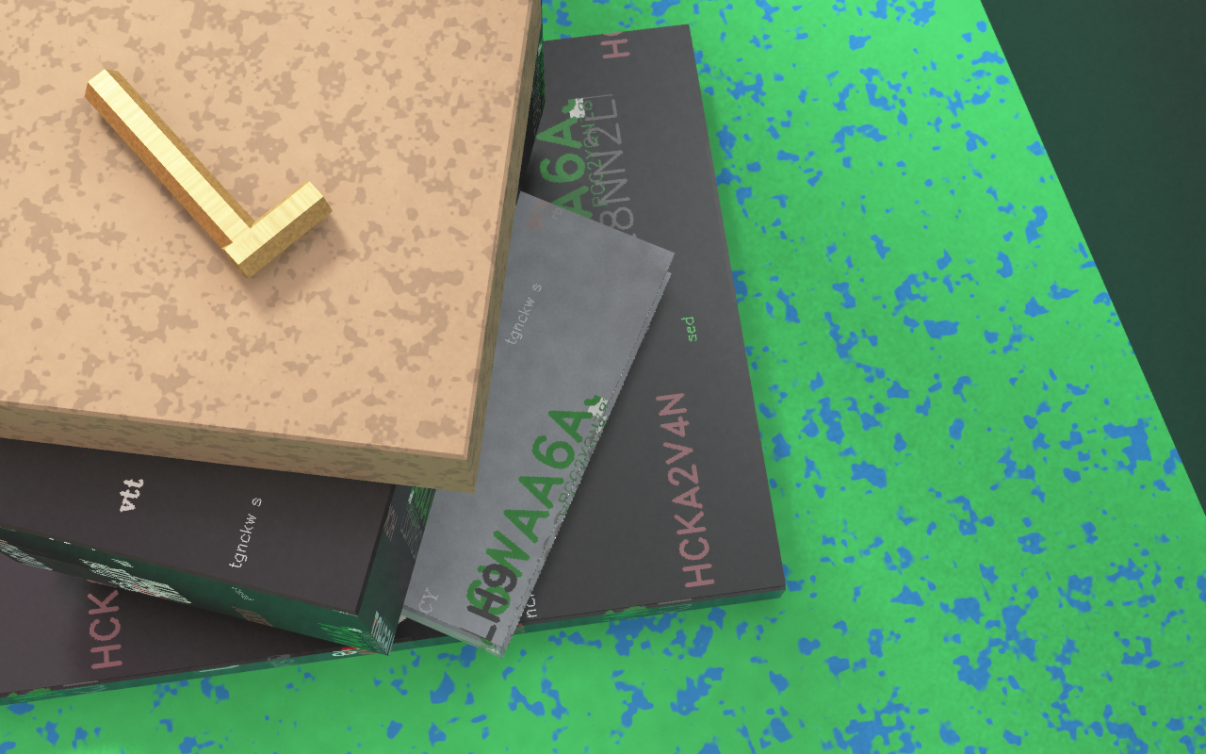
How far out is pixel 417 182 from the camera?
36.4 centimetres

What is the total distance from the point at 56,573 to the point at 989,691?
0.255m

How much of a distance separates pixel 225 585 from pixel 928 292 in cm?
22.8

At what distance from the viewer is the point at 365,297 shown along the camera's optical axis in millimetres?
356

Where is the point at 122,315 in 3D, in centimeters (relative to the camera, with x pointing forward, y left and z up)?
(35.4, 10.0, 1.3)

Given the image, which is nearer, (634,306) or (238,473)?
(238,473)

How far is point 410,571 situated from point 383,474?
7.2cm

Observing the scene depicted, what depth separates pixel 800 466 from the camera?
48.4 cm

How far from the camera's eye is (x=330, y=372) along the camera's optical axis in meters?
0.351

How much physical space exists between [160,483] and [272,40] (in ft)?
0.330

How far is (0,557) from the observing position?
457 millimetres

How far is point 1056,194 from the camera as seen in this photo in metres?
0.509

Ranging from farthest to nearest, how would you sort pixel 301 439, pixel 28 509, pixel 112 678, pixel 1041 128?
pixel 1041 128 → pixel 112 678 → pixel 28 509 → pixel 301 439

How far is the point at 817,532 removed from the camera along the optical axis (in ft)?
1.570

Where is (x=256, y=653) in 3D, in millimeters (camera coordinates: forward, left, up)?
(451, 92, -73)

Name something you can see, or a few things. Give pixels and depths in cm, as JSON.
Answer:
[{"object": "hex key", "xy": [201, 184], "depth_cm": 35.4}]

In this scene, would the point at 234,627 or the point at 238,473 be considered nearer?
the point at 238,473

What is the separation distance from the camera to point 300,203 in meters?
0.354
